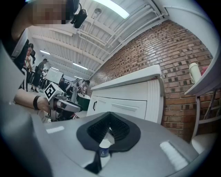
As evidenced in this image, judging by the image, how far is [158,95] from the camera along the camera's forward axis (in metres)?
0.162

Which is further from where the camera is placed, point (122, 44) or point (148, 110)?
point (122, 44)

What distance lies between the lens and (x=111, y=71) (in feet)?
5.418

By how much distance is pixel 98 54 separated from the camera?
2515 mm

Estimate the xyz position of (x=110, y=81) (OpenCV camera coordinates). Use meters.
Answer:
(0.000, -0.041, 0.432)

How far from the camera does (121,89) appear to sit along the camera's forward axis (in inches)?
14.02

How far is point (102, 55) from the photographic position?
8.300ft

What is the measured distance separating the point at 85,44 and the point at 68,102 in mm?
2947

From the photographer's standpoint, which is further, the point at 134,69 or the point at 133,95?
the point at 134,69

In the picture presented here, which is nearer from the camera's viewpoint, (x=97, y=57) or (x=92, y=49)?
(x=92, y=49)

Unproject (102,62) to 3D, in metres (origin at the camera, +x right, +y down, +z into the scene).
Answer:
(-0.472, -1.464, 2.910)

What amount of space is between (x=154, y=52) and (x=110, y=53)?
5.954ft

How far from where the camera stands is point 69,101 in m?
0.217

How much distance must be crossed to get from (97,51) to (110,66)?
1415 millimetres

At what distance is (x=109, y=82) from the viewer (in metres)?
0.443

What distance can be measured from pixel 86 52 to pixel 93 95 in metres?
2.753

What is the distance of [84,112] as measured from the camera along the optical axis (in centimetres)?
160.1
